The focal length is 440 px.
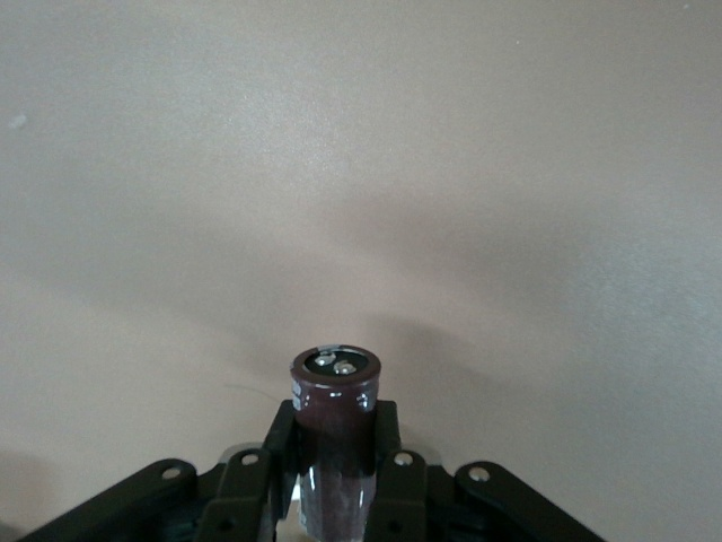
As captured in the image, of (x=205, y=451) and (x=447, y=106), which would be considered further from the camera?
(x=205, y=451)

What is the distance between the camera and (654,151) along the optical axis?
197mm

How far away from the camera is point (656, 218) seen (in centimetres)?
20.3

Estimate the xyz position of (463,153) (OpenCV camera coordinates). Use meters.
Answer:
(0.046, -0.058, 0.205)

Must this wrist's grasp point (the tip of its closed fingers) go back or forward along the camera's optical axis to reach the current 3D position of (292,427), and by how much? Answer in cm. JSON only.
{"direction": "back", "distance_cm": 2.2}

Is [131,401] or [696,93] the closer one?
[696,93]

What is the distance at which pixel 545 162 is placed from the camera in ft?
0.66

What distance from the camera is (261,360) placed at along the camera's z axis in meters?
0.24

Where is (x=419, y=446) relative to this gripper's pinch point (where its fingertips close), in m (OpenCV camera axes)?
(0.040, 0.031, 0.074)

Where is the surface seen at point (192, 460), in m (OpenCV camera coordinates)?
(-0.102, 0.109, 0.256)

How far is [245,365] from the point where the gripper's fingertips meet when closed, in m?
0.09

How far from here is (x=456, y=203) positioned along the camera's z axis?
0.21 metres

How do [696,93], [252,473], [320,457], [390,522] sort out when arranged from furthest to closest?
1. [696,93]
2. [320,457]
3. [252,473]
4. [390,522]

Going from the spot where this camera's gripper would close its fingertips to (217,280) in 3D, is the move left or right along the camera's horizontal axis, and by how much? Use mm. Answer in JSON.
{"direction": "left", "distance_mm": 68}

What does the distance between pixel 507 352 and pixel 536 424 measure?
0.04m

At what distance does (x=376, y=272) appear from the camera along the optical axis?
221mm

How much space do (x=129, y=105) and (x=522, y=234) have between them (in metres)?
0.20

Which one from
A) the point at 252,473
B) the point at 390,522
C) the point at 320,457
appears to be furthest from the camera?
the point at 320,457

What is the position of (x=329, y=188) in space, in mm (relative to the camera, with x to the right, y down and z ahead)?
(-17, -43, 215)

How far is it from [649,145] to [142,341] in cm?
27.5

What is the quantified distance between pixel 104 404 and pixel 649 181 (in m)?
0.31

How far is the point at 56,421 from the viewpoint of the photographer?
0.853ft

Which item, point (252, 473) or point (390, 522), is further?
point (252, 473)

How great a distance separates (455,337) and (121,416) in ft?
0.65

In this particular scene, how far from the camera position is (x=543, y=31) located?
0.627ft

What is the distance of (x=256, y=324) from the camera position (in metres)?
0.23
